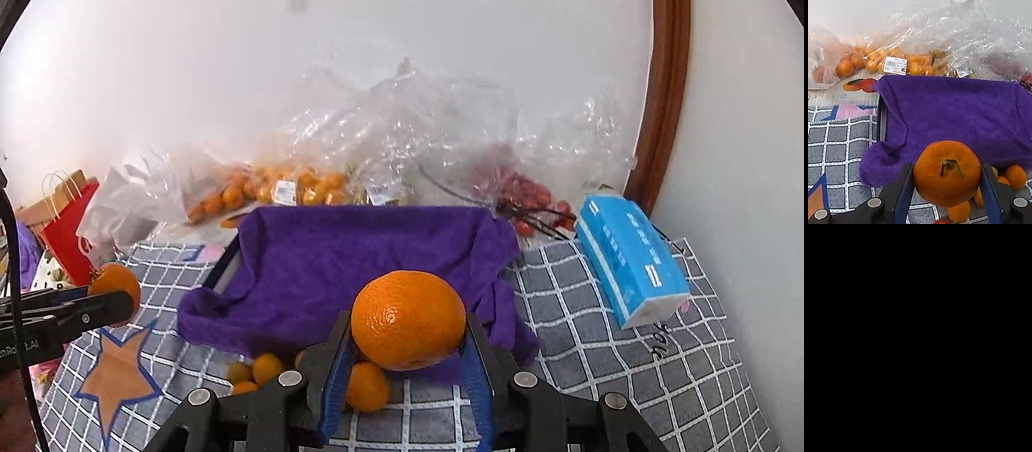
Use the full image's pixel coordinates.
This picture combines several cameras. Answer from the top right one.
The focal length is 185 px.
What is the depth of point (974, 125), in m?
0.346
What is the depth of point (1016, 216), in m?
0.066
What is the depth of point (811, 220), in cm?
5.4
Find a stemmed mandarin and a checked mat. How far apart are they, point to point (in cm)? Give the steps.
Stemmed mandarin: at (947, 172), depth ≈ 9.4 cm
Checked mat: at (809, 140), depth ≈ 25.5 cm
Difference across the image ≈ 23.9 cm
Depth difference = 25.5 − 9.4 = 16.1 cm
Straight-line distance = √(difference across the image² + depth difference²) = √(23.9² + 16.1²) = 28.8 cm
